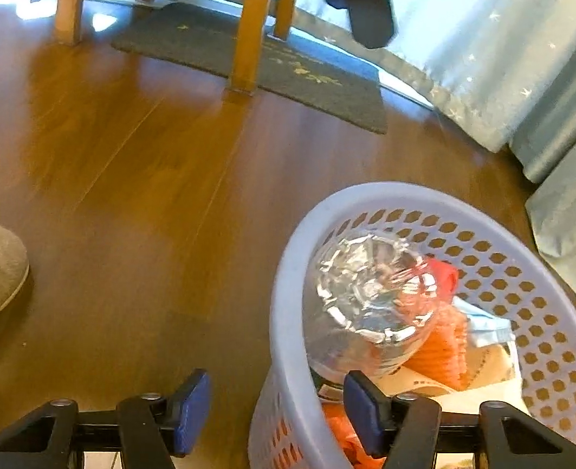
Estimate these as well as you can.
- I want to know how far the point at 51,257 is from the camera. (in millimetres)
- 389 mm
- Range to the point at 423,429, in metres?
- 0.081 m
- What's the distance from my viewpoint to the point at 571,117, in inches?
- 33.2 in
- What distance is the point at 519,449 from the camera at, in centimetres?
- 7.8 cm
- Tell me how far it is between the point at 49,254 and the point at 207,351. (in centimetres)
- 19.8 cm
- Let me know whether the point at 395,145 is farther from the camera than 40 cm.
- yep
